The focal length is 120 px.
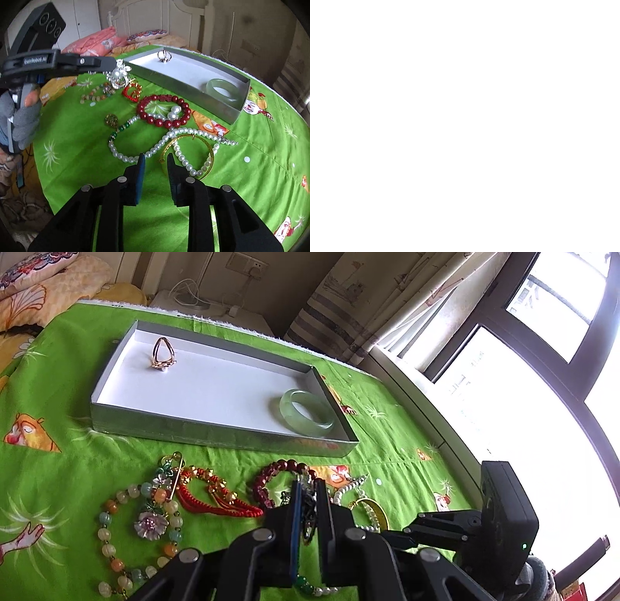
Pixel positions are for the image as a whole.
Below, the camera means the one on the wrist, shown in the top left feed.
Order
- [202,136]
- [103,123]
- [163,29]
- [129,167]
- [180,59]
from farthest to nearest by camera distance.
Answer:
1. [163,29]
2. [180,59]
3. [103,123]
4. [202,136]
5. [129,167]

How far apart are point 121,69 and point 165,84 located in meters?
0.111

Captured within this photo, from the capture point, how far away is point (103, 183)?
0.121 metres

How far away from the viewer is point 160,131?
0.163 metres

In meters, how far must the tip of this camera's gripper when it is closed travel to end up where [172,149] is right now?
0.027

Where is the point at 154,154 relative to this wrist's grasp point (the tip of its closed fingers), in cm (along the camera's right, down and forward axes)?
(-0.3, -0.5, 1.4)

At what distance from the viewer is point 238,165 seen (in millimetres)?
125

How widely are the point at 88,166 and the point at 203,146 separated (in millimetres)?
154

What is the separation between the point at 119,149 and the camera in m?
0.148

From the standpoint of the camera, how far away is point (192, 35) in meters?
0.803

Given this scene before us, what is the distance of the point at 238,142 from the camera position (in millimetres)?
145

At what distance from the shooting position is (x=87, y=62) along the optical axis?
98mm

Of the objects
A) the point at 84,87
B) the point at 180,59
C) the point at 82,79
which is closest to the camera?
the point at 84,87

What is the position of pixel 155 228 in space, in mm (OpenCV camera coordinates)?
(0, 102, 89)

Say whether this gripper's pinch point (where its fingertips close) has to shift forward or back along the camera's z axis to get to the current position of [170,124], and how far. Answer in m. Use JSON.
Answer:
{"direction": "forward", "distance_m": 0.032}

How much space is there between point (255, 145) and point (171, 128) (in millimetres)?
141

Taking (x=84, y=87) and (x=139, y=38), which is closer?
(x=84, y=87)

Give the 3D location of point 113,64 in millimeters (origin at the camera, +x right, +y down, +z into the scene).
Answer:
(-49, -73, 116)

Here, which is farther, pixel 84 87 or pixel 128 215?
pixel 84 87

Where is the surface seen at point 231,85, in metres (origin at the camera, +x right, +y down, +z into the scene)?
(0.161, -0.090, 0.207)

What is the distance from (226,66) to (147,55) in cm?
27.2

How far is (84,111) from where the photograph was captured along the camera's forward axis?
19.7 cm

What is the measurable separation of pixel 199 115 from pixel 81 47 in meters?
1.126

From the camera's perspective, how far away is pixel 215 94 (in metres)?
0.187

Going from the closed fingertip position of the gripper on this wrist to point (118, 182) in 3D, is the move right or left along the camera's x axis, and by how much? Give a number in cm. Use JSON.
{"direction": "left", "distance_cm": 2.6}

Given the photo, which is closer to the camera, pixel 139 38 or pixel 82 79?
pixel 82 79

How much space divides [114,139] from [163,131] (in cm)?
6.9
